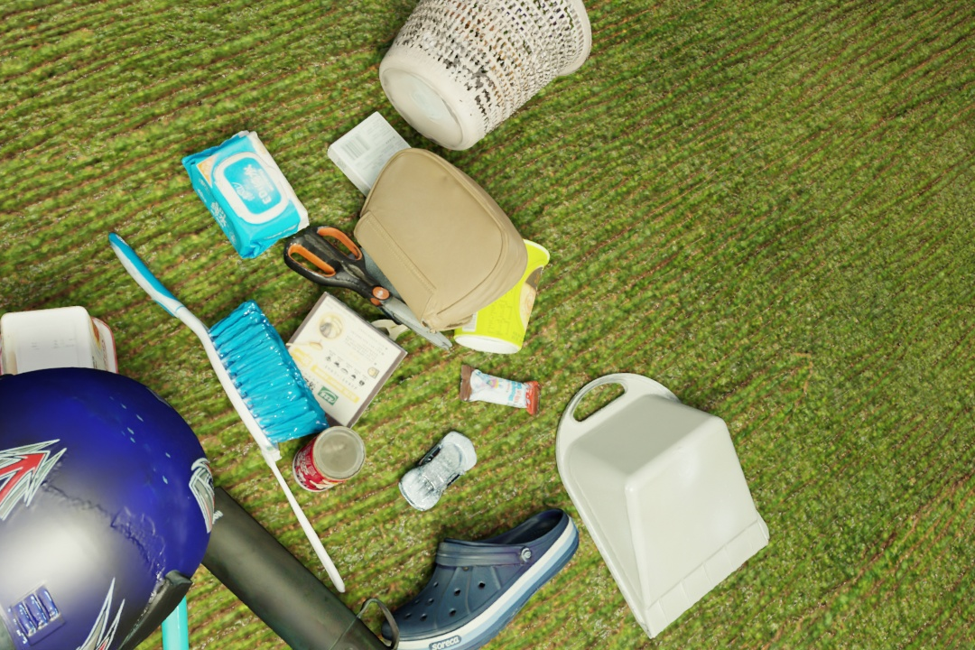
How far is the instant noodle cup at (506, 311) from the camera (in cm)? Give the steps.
Edge pixels: (547, 250), (470, 349)
Physical size across the view ≈ 14.9 cm
Apparent size = sqrt((547 - 470)^2 + (349 - 250)^2) = 125 px
Focal length ≈ 830 px
Distance from the camera = focal length * physical size / apparent size = 830 * 14.9 / 125 = 98.9 cm
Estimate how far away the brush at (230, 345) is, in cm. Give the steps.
Edge pixels: (110, 234), (278, 449)
Physical size across the view ≈ 29.0 cm
Apparent size = sqrt((278 - 110)^2 + (449 - 234)^2) = 273 px
Distance from the camera = focal length * physical size / apparent size = 830 * 29.0 / 273 = 88.2 cm
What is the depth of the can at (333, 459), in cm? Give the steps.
Edge pixels: (299, 484), (360, 436)
Physical size across the view ≈ 8.0 cm
Apparent size = sqrt((360 - 299)^2 + (484 - 436)^2) = 78 px
Distance from the camera = focal length * physical size / apparent size = 830 * 8.0 / 78 = 85.1 cm
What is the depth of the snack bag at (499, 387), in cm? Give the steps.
Edge pixels: (461, 382), (539, 398)
Physical size across the view ≈ 9.6 cm
Apparent size = sqrt((539 - 461)^2 + (398 - 382)^2) = 80 px
Distance from the camera = focal length * physical size / apparent size = 830 * 9.6 / 80 = 99.6 cm
